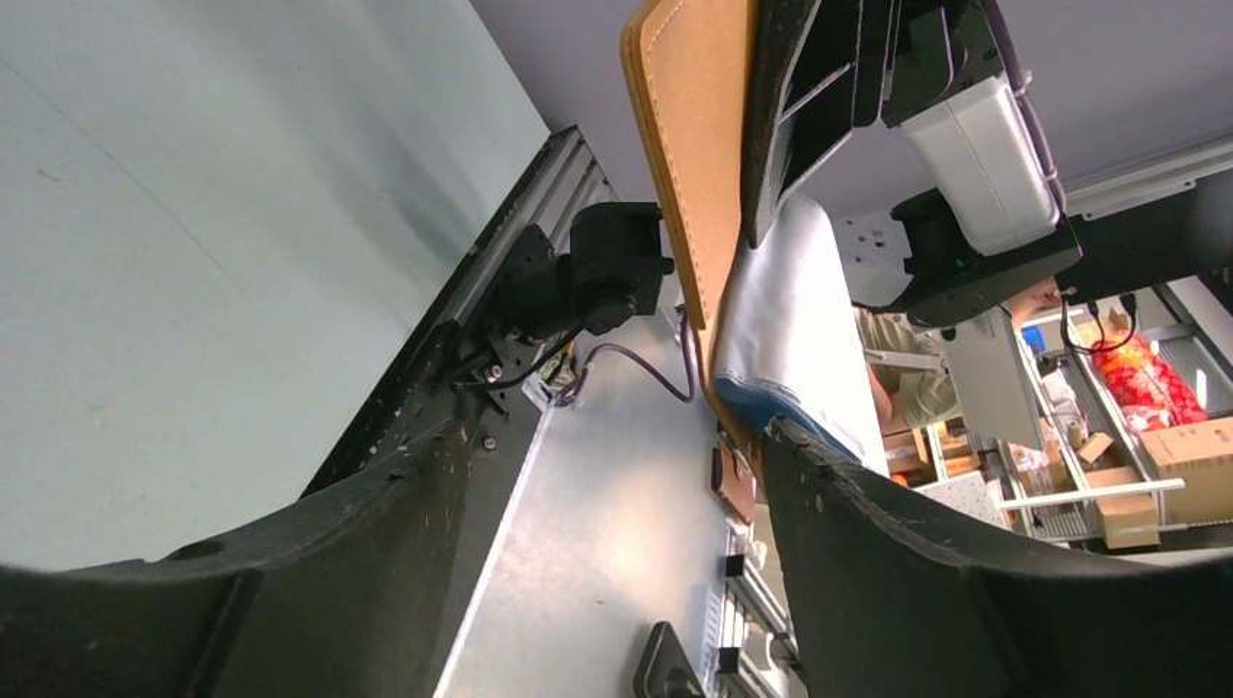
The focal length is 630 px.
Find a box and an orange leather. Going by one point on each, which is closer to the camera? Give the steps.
Box: pixel (1193, 447), depth: about 344.0 cm
Orange leather: pixel (687, 39), depth: about 11.3 cm
Compare the depths: 11.3 < 344.0
Closer to the camera: orange leather
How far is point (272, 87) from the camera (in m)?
0.395
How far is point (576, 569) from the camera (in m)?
0.533
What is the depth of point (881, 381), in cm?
148.7
